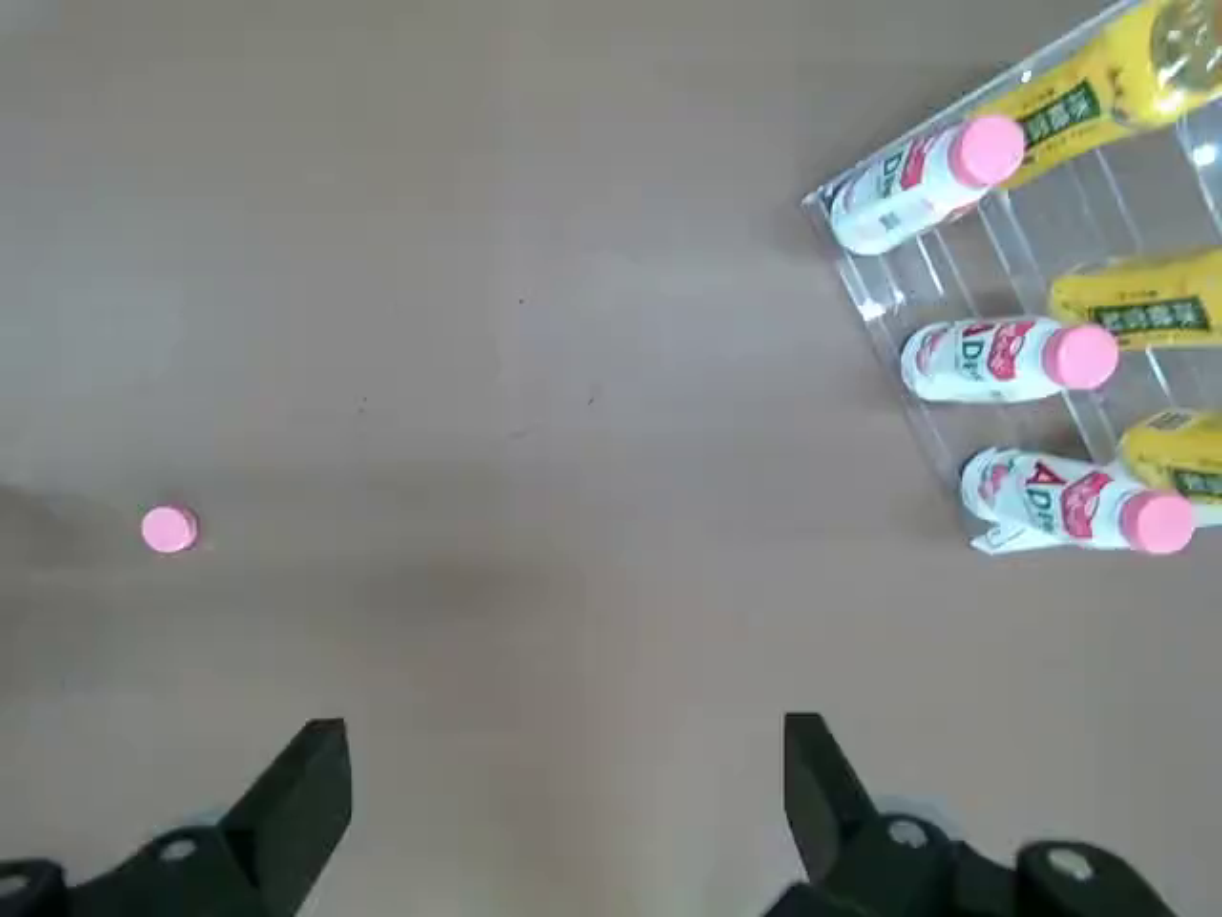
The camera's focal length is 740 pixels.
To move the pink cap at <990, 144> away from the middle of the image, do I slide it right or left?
Right.
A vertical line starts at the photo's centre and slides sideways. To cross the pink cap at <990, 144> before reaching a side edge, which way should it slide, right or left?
Right.
